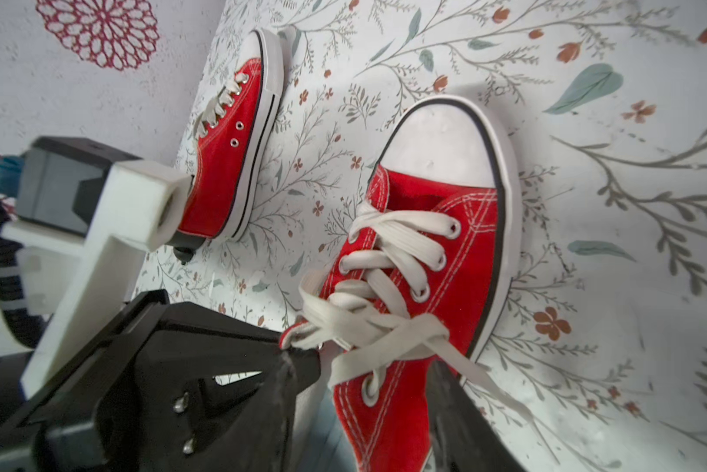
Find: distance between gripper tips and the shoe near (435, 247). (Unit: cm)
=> 6.3 centimetres
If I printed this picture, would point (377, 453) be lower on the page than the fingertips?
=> yes
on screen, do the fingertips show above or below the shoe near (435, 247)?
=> below
